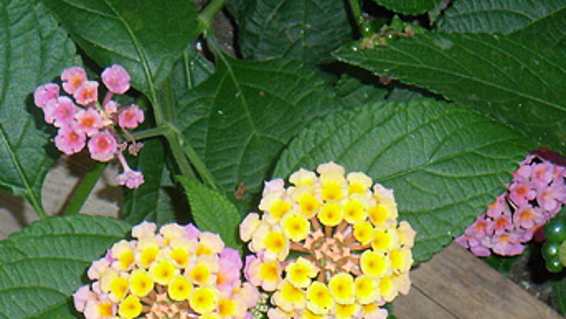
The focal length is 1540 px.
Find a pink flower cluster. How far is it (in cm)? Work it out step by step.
Location: (93, 118)
Edges: (61, 73), (142, 180)
Size in pixels = √((142 − 61)² + (180 − 73)²) = 134 px
True size ≈ 3.1 cm
Depth = focal length × true size / size in pixels = 1540 × 3.1 / 134 = 35.6 cm
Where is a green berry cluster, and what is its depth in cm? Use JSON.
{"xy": [563, 240], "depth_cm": 38.5}
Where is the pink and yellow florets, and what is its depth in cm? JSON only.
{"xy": [329, 250], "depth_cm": 32.5}
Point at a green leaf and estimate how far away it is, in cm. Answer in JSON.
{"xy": [502, 83], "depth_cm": 36.8}
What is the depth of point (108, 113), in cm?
35.7
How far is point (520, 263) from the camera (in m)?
0.451
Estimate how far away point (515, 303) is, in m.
0.396
